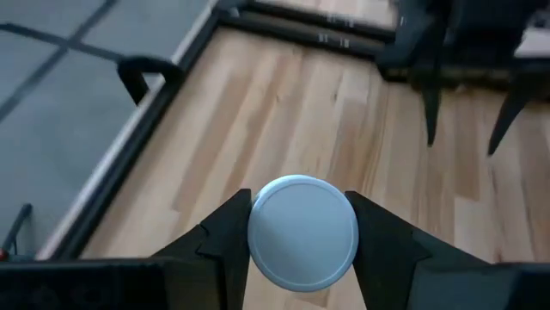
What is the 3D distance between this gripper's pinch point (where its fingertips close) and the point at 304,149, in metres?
0.280

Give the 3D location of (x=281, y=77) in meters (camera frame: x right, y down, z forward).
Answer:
(0.007, -0.128, 0.447)

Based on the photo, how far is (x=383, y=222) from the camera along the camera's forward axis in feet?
0.255

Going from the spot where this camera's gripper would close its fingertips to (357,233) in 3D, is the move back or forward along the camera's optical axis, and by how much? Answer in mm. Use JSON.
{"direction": "back", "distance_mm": 20}

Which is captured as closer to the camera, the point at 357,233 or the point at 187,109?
the point at 357,233

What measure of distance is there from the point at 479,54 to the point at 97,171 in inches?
17.44

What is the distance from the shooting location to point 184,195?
34.9cm

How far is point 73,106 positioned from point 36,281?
1822mm

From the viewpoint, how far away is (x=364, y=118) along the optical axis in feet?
1.360

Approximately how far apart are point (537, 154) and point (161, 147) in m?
0.531

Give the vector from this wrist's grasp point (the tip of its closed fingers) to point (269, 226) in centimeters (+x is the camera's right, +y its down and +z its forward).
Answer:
(-1.2, 0.2, -2.3)

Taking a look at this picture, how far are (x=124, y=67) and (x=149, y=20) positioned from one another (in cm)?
171.8

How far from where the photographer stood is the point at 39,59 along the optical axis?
1.633 metres

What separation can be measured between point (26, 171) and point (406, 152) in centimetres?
163.7

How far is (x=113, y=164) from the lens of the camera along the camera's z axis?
35.3 centimetres

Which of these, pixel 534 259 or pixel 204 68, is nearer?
pixel 534 259

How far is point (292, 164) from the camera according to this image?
374 millimetres

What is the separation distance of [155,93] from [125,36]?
5.516ft

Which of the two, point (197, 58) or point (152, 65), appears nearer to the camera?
point (152, 65)

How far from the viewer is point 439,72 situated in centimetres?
27.8

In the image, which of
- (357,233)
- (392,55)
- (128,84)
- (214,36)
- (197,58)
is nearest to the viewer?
(357,233)

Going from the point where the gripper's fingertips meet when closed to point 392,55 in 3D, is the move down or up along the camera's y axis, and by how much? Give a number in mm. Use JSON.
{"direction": "up", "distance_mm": 127}

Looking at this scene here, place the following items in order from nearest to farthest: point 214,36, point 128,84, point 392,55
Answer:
point 392,55
point 128,84
point 214,36

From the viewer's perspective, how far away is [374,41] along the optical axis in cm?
47.8

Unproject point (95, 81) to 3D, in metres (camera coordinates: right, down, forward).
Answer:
(-1.033, -0.435, 1.572)

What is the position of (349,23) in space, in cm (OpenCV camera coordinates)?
(12.7, -23.6, 48.7)

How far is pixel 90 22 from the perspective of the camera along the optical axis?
179.3 centimetres
